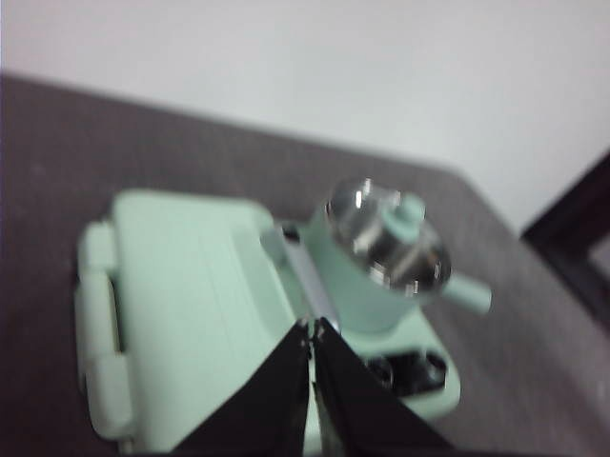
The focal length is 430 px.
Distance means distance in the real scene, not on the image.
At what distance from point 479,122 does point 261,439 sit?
1.106 metres

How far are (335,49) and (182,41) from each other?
260 mm

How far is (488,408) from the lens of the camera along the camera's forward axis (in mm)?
562

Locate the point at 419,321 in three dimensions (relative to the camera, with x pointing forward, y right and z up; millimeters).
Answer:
(529, 131, -113)

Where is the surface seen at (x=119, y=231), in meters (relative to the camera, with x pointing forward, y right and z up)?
(0.380, -0.168, -0.003)

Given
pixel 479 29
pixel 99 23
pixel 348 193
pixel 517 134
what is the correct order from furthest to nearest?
1. pixel 517 134
2. pixel 479 29
3. pixel 99 23
4. pixel 348 193

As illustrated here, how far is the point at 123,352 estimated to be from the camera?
0.316 metres

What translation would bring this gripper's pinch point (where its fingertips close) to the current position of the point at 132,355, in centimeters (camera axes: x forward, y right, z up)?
(18.8, -13.0, -6.1)

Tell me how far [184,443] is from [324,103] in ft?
2.658

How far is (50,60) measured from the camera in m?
0.594

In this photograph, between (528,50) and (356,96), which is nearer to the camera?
(356,96)

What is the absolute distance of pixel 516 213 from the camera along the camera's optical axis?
1.483 meters

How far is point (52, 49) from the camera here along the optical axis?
585 millimetres

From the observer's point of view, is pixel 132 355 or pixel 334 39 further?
pixel 334 39

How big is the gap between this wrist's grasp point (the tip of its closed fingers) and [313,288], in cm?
26.3

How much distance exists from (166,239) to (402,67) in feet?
2.058

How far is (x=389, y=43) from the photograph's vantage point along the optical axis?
78.7 centimetres

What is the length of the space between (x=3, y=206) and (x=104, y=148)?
0.161 meters

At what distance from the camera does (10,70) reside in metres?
0.584

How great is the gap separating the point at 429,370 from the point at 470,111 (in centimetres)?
74.0

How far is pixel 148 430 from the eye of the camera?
0.923ft

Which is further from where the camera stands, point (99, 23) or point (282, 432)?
point (99, 23)

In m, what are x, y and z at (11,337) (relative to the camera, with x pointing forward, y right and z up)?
(0.357, -0.247, -0.090)

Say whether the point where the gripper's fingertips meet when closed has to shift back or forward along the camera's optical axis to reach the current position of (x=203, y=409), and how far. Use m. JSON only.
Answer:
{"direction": "forward", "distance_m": 0.180}

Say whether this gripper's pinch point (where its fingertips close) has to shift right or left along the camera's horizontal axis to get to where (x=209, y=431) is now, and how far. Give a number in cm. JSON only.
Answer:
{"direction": "left", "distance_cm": 1.8}

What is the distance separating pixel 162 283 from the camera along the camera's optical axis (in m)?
0.361

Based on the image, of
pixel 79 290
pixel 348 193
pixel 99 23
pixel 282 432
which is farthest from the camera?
pixel 99 23
